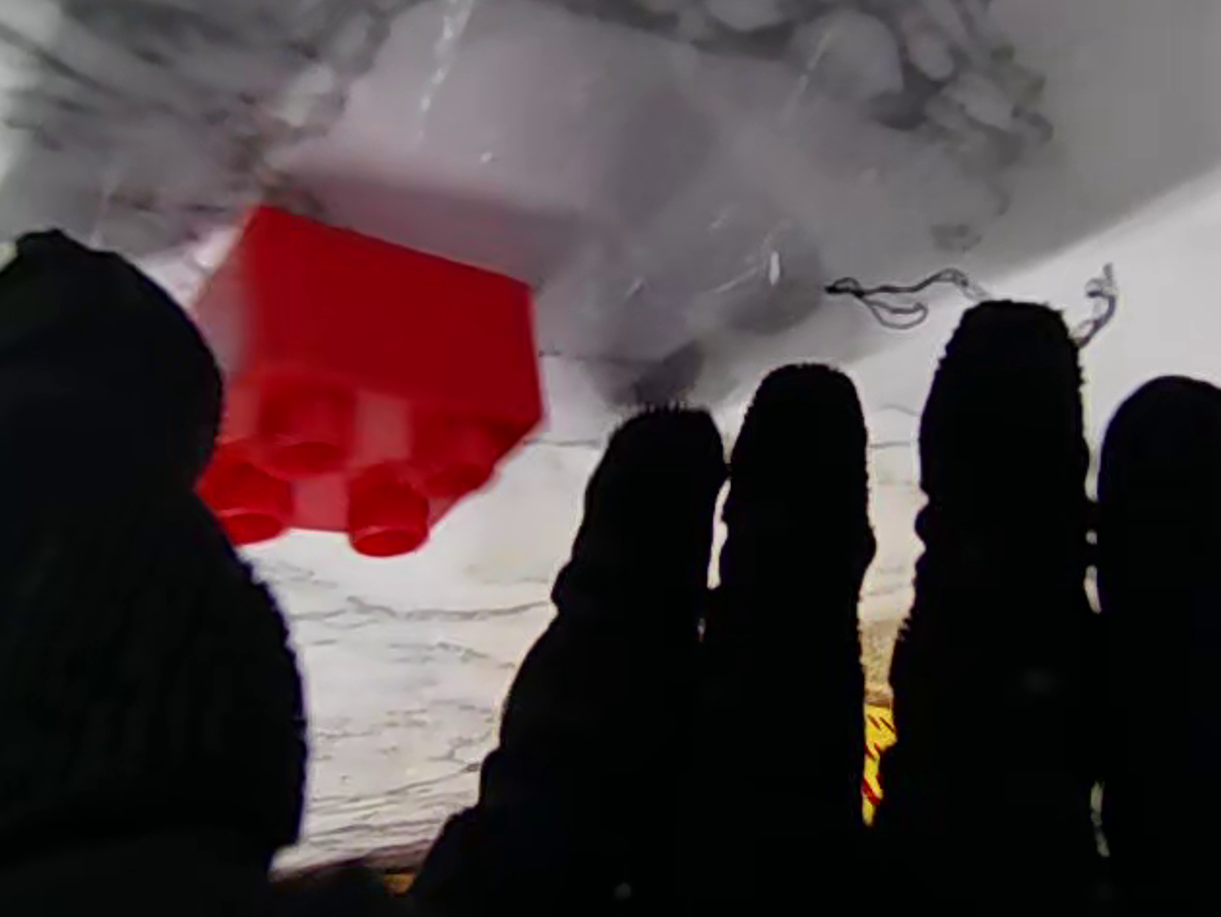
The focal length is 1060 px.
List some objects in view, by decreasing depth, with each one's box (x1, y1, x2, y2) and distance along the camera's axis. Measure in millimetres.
- black thread: [826, 264, 1120, 347], 146 mm
- red toy building block: [196, 207, 543, 556], 101 mm

